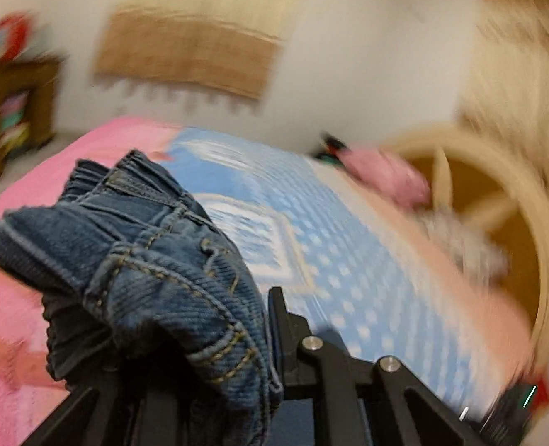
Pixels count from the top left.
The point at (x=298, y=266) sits 0.6 m from the camera.
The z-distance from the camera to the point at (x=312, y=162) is 1.6 m.
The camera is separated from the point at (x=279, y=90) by 2.1 m.
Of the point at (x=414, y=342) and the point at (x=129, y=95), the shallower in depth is the point at (x=414, y=342).
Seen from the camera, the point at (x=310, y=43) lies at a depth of 1.9 m.
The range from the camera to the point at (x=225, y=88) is 1.9 m.
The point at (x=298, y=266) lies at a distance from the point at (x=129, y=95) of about 2.1 m.
